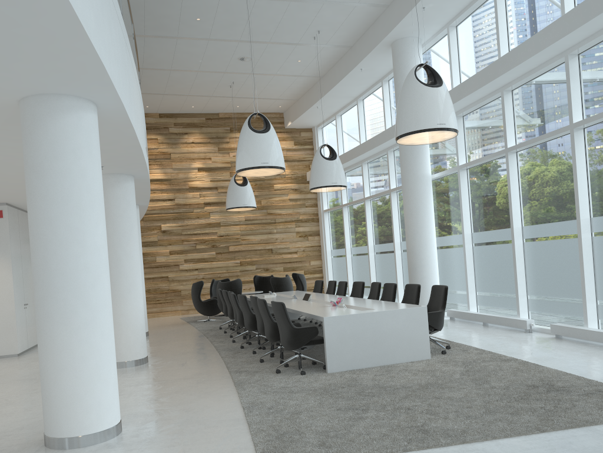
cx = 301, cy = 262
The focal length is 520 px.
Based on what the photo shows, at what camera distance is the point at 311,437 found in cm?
436

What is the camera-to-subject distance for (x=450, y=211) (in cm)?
1149

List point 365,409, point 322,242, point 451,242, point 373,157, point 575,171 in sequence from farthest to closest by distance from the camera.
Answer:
1. point 322,242
2. point 373,157
3. point 451,242
4. point 575,171
5. point 365,409

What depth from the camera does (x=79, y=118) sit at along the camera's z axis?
4.68 meters

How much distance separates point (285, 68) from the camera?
14124 mm

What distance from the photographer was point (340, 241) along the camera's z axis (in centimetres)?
1756

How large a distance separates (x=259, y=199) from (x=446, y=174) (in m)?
8.13

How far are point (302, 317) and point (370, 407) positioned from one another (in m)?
8.75

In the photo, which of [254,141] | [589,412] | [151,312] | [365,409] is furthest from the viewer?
[151,312]

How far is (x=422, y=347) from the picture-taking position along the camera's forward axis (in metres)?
7.14

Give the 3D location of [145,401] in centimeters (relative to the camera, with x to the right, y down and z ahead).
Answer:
(-181, 160, 605)

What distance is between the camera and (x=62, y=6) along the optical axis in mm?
3111

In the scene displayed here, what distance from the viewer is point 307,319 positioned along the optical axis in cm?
1302

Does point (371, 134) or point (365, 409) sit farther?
point (371, 134)

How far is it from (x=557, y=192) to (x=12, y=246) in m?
10.3

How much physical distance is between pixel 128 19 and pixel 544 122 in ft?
21.3

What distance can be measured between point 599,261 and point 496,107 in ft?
11.8

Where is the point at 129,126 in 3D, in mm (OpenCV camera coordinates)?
(-1896, -1497, 5747)

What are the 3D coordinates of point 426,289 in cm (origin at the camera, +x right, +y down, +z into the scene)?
(272, 58, 1134)

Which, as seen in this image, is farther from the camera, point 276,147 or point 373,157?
point 373,157

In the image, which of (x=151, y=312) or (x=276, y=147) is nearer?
(x=276, y=147)

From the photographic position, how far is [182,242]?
17343mm

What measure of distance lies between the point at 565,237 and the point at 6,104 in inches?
305
